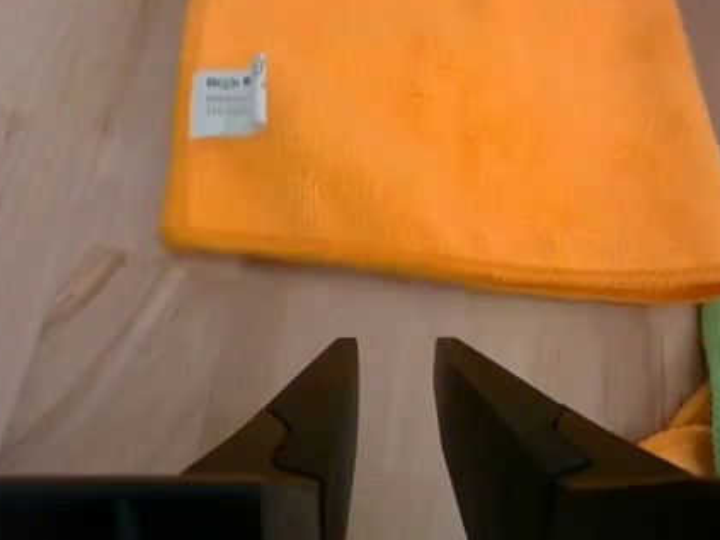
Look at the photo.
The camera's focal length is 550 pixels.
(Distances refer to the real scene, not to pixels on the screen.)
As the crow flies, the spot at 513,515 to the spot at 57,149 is 0.153m.
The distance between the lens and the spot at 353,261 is 0.163m.
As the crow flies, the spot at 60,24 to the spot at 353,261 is 0.119m.
